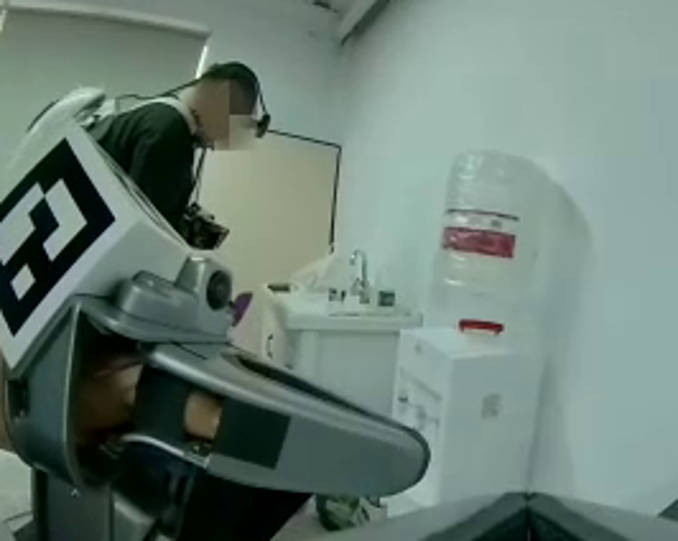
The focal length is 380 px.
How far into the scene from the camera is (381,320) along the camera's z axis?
4.712 ft

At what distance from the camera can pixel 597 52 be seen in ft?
2.588

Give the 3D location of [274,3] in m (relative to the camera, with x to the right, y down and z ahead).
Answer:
(-0.701, -2.174, 3.173)

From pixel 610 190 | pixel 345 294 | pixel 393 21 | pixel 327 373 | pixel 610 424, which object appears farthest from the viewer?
pixel 393 21

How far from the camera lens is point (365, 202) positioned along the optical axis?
2.328 metres

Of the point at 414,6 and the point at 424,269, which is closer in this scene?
the point at 424,269

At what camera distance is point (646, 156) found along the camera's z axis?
630 millimetres

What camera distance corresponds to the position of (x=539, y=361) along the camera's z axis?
838 mm

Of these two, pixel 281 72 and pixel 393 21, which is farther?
pixel 281 72

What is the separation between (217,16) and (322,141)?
1.386 meters

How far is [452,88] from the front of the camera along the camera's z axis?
150.5 centimetres

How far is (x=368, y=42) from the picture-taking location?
2.849 m

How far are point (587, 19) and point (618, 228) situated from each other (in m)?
0.644

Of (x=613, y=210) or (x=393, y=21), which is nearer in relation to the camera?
(x=613, y=210)

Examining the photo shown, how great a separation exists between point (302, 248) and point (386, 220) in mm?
1133

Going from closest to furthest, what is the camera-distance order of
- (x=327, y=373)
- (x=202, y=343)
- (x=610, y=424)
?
(x=202, y=343) → (x=610, y=424) → (x=327, y=373)

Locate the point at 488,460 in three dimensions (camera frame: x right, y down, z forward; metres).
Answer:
(0.328, 0.464, 0.823)

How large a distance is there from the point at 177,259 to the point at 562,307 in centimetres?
87.9

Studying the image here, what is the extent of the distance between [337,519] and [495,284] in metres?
1.188

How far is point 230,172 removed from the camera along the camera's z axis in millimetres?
3003

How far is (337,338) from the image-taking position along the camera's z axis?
143.2 centimetres

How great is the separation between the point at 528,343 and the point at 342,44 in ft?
10.711

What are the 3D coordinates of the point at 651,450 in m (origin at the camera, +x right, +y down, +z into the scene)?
(0.589, 0.368, 0.539)
